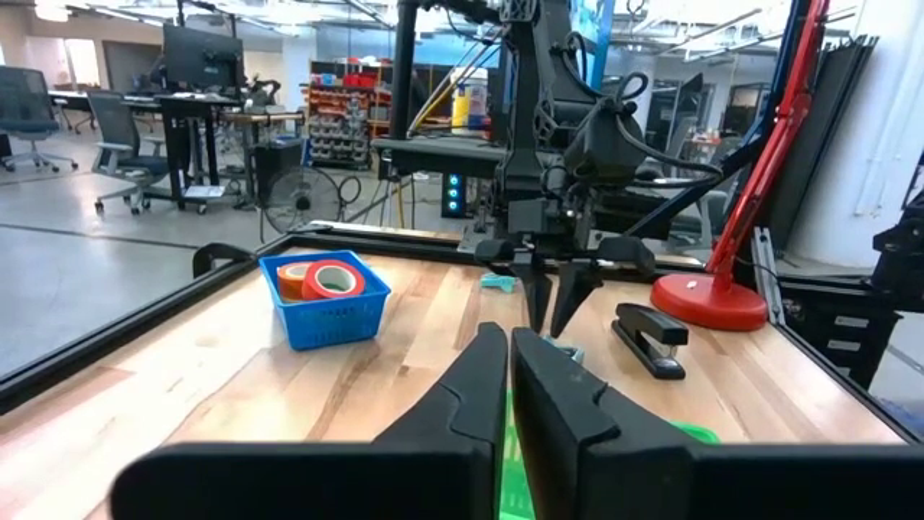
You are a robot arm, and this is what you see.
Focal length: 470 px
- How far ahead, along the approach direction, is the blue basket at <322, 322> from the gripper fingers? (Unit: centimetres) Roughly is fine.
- Estimated 30 cm.
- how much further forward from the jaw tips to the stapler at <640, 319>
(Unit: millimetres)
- 345 mm forward.
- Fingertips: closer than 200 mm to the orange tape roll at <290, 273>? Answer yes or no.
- No
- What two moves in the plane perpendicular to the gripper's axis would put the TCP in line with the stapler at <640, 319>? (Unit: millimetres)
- The alignment correction needed for the stapler at <640, 319> in the gripper's frame is 171 mm right and 167 mm down.
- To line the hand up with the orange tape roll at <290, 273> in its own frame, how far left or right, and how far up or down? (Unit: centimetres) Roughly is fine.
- Aligning the claw with the orange tape roll at <290, 273> in gripper coordinates takes 19 cm left and 12 cm down.
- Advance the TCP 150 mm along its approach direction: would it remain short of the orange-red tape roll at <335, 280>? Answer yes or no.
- Yes
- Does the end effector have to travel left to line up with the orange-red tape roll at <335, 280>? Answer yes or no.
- Yes
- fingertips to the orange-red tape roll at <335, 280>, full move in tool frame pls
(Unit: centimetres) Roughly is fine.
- Go 15 cm left, 13 cm down and 36 cm forward.
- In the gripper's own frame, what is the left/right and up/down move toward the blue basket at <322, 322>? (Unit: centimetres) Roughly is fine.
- To line the gripper up with the blue basket at <322, 322> in its own frame, it should move 15 cm left and 15 cm down.
